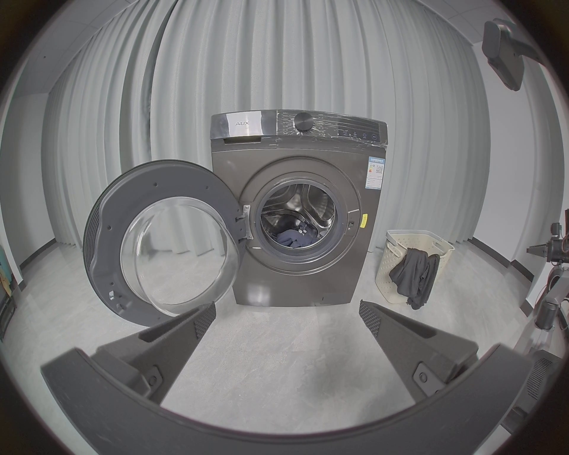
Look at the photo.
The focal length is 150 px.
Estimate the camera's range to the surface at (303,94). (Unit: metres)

0.747 m.

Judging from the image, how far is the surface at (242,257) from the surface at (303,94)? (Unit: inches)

38.4 in.

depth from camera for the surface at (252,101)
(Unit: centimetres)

81.0 cm.

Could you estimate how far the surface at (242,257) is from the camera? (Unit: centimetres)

53.3 cm.

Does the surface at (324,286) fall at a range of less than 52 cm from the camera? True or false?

False.

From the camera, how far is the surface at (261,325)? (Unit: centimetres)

65.0 cm.

